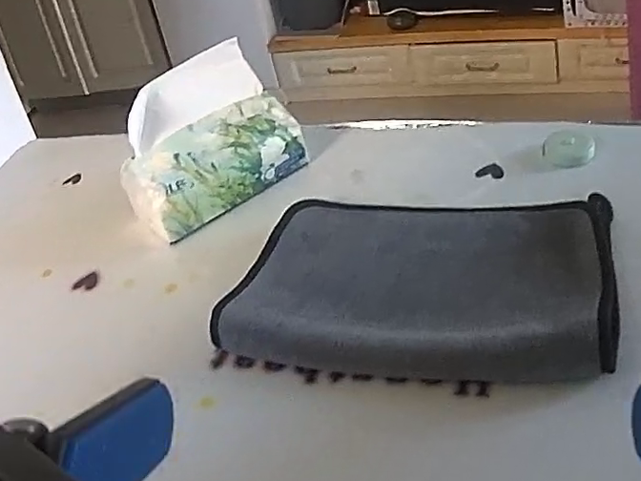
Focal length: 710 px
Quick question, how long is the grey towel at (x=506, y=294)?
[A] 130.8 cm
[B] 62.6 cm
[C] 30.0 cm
C
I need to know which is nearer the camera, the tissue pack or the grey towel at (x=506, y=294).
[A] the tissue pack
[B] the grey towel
B
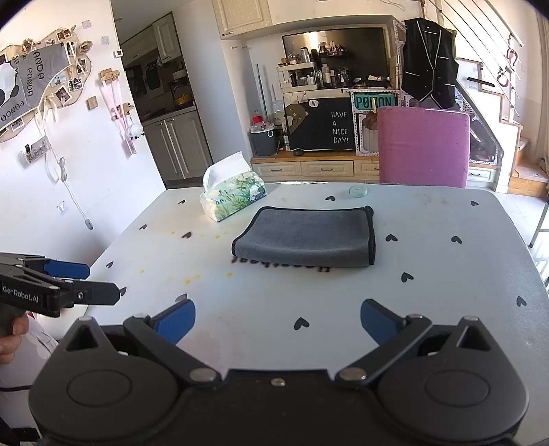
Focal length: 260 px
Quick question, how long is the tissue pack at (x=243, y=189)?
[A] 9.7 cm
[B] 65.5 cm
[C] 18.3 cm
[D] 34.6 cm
C
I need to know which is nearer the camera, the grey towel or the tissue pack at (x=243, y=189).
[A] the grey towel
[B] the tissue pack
A
